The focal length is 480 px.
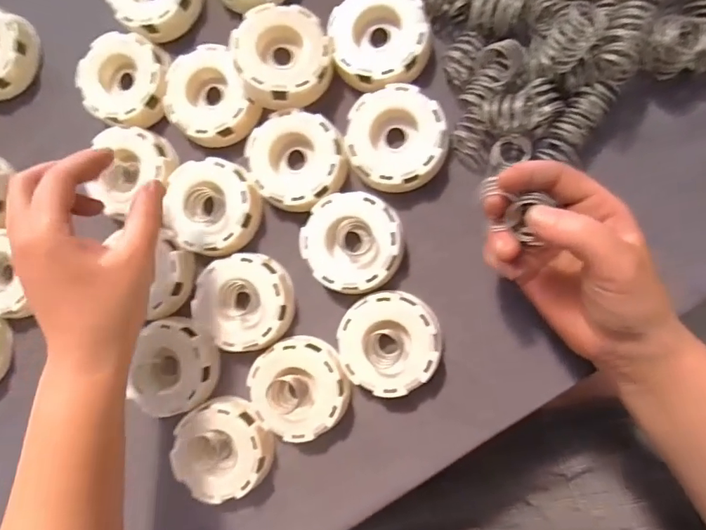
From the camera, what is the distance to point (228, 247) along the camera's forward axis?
0.34 m

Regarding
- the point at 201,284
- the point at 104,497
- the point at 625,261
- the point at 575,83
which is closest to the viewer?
the point at 625,261

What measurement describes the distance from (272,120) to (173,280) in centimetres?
12.9

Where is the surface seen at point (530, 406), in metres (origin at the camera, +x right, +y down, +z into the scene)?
(0.114, 0.091, 0.310)

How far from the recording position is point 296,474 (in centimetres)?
33.8

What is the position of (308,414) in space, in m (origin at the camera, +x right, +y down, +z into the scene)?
(-0.029, 0.098, 0.316)

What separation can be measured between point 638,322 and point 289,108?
244 mm

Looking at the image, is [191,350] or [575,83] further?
[191,350]

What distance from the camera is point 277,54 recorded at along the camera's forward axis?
0.33 metres

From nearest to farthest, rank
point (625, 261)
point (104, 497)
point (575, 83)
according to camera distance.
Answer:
point (625, 261) → point (104, 497) → point (575, 83)

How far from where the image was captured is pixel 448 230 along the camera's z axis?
327 mm

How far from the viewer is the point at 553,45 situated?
276 mm

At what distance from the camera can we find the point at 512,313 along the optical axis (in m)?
0.31

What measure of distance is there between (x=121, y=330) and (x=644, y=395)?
28.8 centimetres

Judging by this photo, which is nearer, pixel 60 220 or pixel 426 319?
pixel 60 220

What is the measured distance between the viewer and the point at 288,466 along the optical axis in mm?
338

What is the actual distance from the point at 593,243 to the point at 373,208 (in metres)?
0.14

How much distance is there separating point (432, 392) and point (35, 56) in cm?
40.2

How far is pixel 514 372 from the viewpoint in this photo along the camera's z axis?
31.5 centimetres

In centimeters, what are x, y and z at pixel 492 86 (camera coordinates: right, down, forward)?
(8.6, -11.0, 29.6)

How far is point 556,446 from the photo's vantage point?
16.69 inches

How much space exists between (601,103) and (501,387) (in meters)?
0.19

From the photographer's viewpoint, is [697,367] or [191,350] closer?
[697,367]
